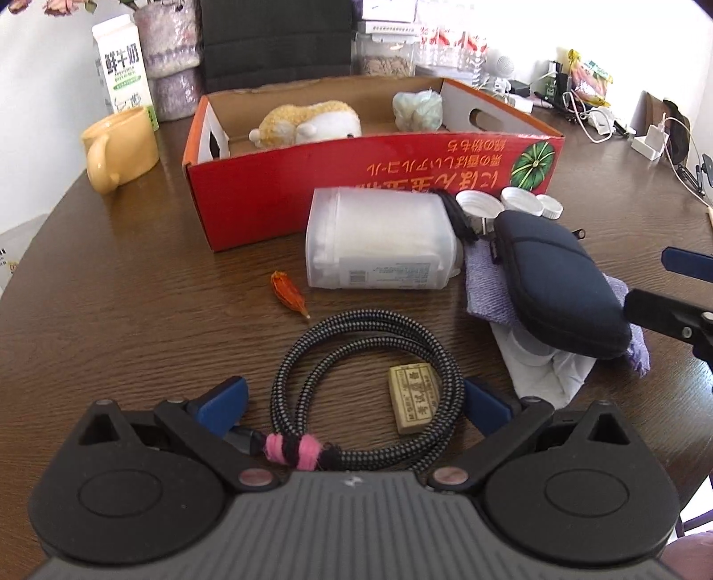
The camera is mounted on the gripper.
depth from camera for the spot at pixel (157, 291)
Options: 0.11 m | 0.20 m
0.20 m
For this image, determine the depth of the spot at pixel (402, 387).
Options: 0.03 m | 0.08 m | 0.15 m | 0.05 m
0.15 m
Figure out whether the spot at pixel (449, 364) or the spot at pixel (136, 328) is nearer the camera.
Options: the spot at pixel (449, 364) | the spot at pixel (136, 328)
the spot at pixel (449, 364)
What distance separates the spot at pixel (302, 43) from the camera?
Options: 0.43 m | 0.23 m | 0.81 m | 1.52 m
0.43 m
